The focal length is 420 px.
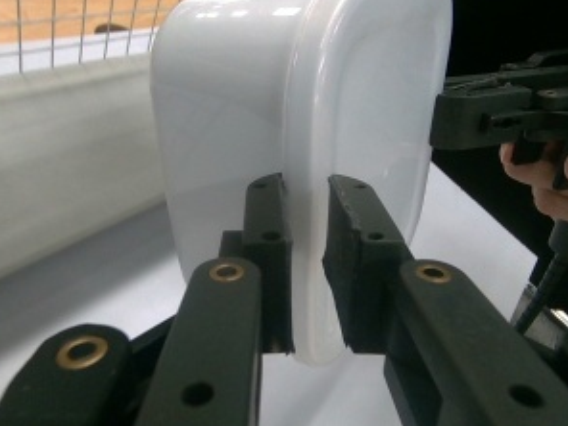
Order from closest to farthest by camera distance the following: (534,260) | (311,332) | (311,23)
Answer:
(311,23), (311,332), (534,260)

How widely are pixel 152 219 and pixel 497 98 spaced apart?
247 millimetres

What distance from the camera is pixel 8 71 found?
34.1 centimetres

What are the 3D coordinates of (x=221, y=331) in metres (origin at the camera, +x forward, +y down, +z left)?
(0.059, 0.017, 0.009)

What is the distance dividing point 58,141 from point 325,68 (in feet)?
0.89

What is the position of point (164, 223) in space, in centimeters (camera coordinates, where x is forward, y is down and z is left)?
(32.5, 0.8, 9.4)

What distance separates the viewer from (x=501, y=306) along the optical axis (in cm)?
45.4

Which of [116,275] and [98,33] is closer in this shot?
[116,275]

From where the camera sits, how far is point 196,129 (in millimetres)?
151

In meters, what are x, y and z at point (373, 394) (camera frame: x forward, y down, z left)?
(0.317, 0.139, -0.068)

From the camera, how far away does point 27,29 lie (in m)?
0.39

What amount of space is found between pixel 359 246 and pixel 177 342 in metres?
0.04

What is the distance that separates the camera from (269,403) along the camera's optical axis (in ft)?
0.91

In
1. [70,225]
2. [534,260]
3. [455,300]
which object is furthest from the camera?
[534,260]

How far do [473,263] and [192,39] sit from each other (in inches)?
16.98

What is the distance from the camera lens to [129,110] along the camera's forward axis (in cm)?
36.3

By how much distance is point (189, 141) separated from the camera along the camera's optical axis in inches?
6.12

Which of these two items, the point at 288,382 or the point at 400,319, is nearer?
the point at 400,319

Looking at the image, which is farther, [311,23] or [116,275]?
[116,275]

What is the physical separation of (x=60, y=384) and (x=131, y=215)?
0.27 m

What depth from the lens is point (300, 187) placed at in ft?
0.39

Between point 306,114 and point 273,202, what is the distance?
0.093ft

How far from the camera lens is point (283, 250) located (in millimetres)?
81
